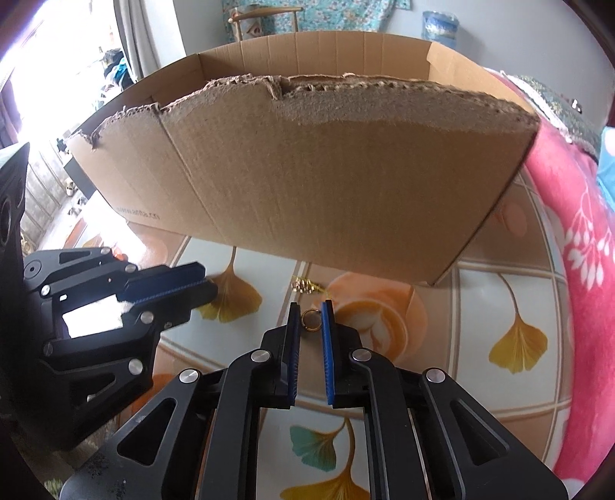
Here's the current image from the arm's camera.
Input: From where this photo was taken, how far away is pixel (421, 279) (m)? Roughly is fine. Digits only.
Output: 0.12
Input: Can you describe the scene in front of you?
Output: An open cardboard box with a rough-cut edge sits on a table patterned with tiles and ginkgo leaves. In front of it, my black gripper fingers are around a small, shiny item with a gold-coloured part. Pink patterned fabric lies to the right, and a chair and a blue water bottle are in the background.
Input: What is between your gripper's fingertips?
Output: A small, round, shiny item
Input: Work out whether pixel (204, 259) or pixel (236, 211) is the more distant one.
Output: pixel (204, 259)
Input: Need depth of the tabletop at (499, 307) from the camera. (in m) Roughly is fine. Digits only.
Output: 0.11
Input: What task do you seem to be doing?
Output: Picking up a small shiny item, perhaps to put in the box
